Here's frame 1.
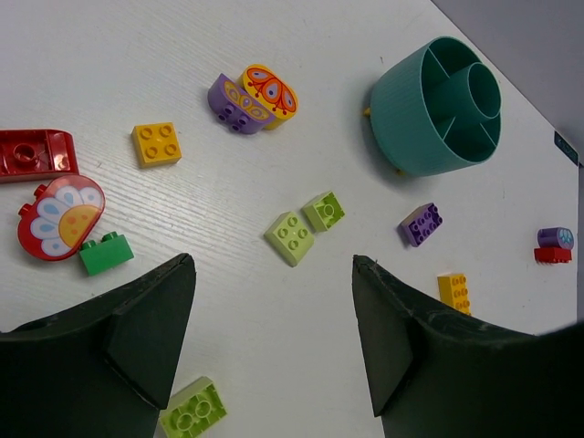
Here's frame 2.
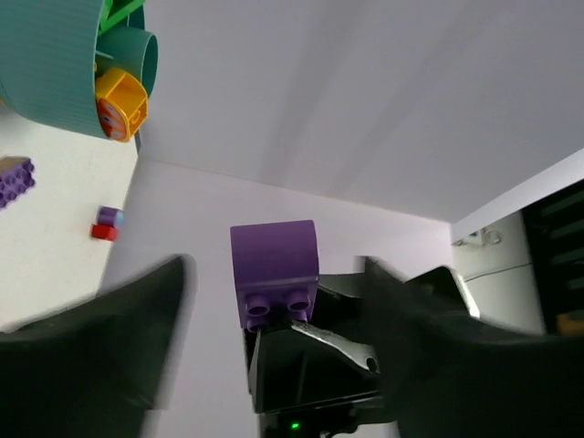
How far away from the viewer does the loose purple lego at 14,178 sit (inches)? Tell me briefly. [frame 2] It's 12.9 inches away.
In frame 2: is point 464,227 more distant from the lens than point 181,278 Yes
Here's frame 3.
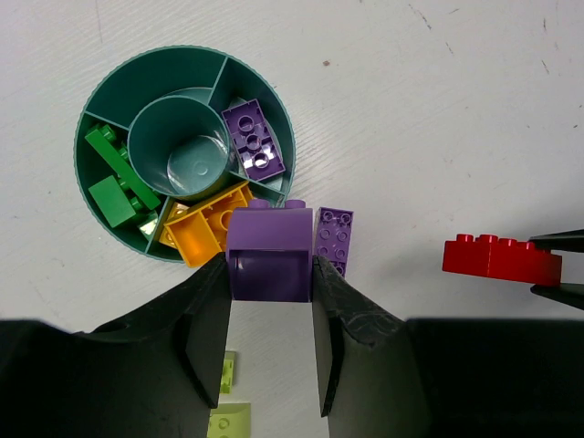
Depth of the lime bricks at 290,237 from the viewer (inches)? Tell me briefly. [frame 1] Its depth is about 13.8 inches.
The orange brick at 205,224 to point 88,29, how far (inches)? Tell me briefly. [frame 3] It comes to 9.9 inches.
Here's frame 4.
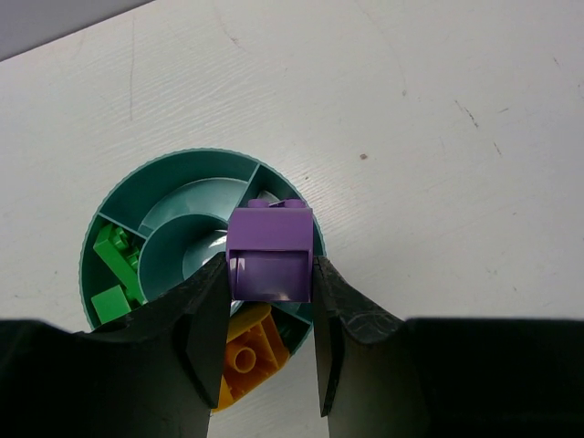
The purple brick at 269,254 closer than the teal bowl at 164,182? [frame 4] Yes
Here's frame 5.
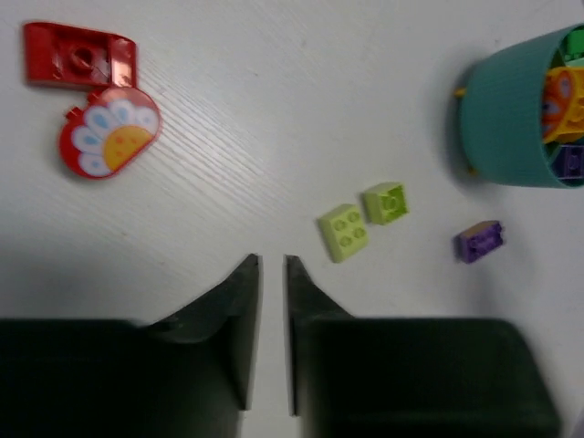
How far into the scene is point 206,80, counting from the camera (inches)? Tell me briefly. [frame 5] It's about 10.4 inches away.
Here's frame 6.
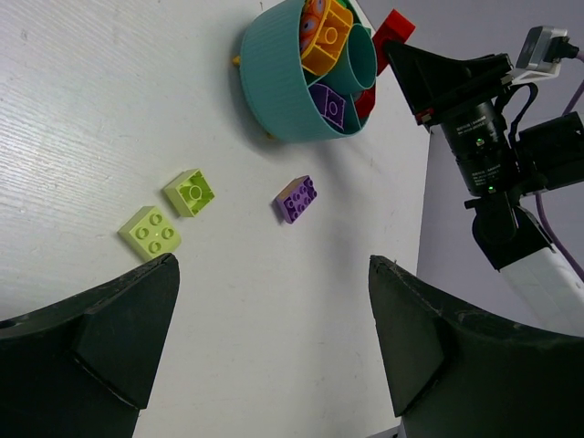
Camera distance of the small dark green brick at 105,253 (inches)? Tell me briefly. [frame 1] 10.1 inches.
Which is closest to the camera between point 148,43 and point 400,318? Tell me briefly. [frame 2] Looks like point 400,318.
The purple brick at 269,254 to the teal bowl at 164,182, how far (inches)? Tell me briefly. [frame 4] Approximately 5.7 inches.
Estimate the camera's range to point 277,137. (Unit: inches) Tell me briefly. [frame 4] The camera is 12.7 inches from point 277,137.
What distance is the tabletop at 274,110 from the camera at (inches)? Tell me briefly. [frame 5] Somewhere near 11.5 inches.
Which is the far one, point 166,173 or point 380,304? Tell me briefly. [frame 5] Point 380,304 lies farther out.
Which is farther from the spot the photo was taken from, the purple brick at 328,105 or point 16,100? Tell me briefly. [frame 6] The purple brick at 328,105 is further away.
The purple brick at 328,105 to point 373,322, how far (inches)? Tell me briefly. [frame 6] approx 16.6 inches
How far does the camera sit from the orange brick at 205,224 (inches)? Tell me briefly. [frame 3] Close to 8.5 inches.
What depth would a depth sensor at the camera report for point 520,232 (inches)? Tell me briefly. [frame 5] Around 18.4 inches.
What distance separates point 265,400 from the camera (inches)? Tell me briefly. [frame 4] Maybe 11.8 inches.
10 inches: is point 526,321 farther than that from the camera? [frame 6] Yes
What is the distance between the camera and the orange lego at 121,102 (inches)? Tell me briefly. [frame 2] About 11.7 inches.
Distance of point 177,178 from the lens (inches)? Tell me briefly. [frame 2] About 37.8 inches from the camera.
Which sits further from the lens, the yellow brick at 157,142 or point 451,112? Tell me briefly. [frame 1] Point 451,112.
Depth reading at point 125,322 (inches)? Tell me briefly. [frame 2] Somewhere near 3.9 inches.
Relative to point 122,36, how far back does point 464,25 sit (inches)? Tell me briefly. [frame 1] by 10.8 inches
